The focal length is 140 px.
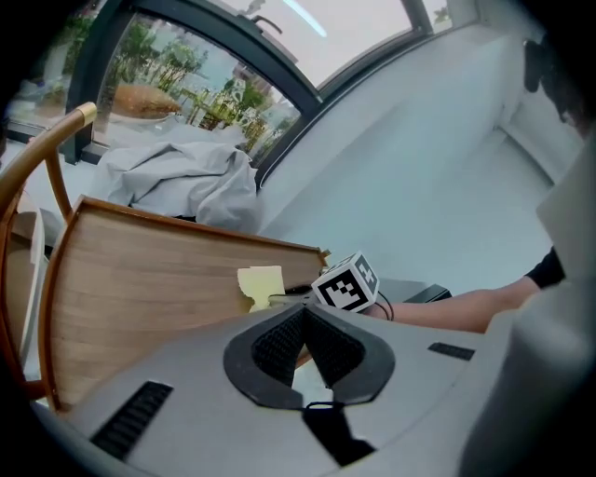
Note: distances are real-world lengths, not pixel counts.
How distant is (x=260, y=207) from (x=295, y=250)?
30.0cm

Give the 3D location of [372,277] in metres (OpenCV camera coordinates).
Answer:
(0.111, 0.063, 0.199)

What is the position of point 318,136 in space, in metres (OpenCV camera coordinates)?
(0.066, -0.387, 0.477)

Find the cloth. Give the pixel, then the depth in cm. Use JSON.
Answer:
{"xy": [261, 283], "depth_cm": 25.8}

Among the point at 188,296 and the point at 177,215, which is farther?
the point at 177,215

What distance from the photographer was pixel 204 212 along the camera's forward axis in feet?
1.223

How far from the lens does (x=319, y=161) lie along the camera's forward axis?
0.446 metres

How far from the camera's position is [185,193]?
1.135 ft

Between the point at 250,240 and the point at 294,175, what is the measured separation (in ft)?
1.070

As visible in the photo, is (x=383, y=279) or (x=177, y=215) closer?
(x=177, y=215)

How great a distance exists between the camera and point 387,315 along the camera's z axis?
18.4 centimetres

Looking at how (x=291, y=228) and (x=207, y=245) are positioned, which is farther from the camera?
(x=291, y=228)

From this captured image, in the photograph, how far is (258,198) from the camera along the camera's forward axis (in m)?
0.645

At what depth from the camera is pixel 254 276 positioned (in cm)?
25.5

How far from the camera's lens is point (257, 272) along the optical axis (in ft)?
0.847

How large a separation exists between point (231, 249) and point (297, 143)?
523 millimetres

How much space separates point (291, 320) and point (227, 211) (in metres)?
0.415

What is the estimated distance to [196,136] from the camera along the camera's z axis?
1.652 ft
